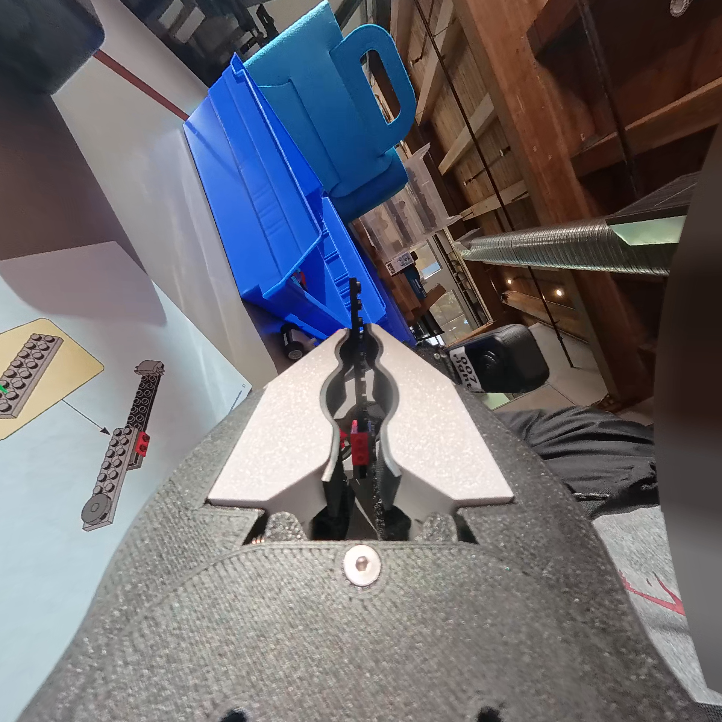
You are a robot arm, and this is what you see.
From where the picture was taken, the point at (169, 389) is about 0.17 m away.
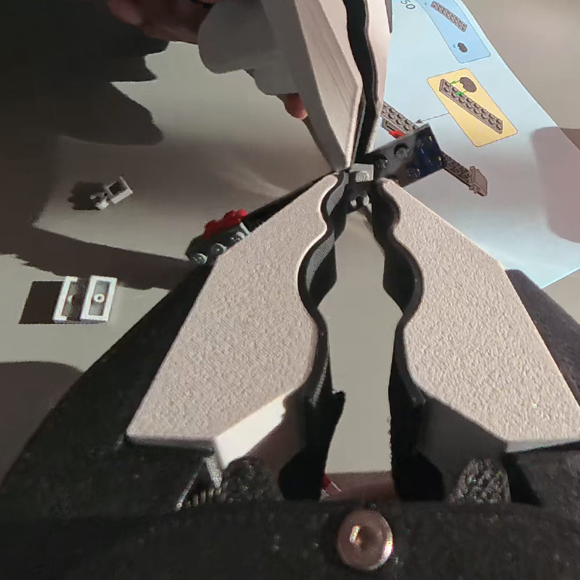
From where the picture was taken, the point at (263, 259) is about 0.10 m away.
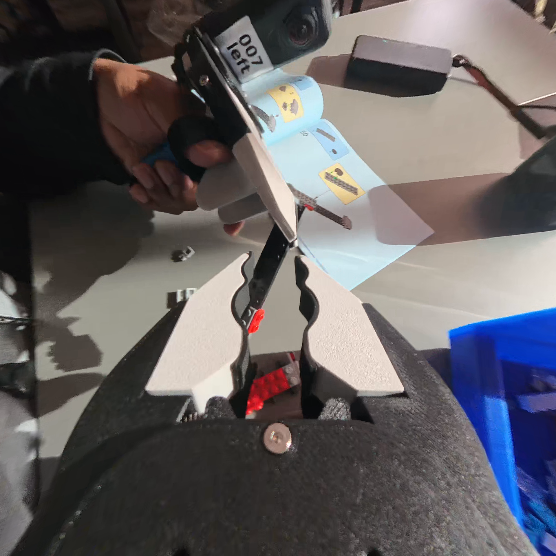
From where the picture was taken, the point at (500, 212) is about 0.25 m away.
